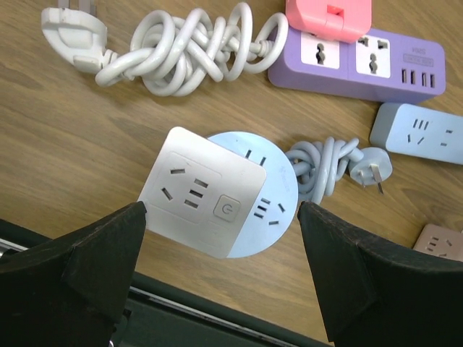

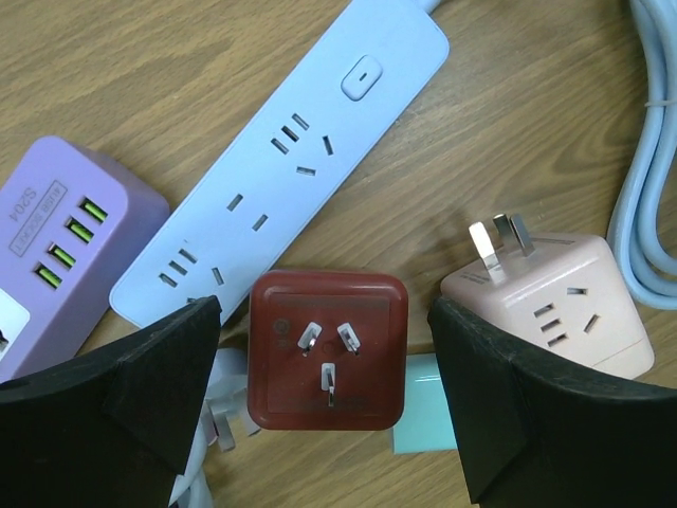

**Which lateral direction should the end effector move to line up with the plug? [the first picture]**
Left

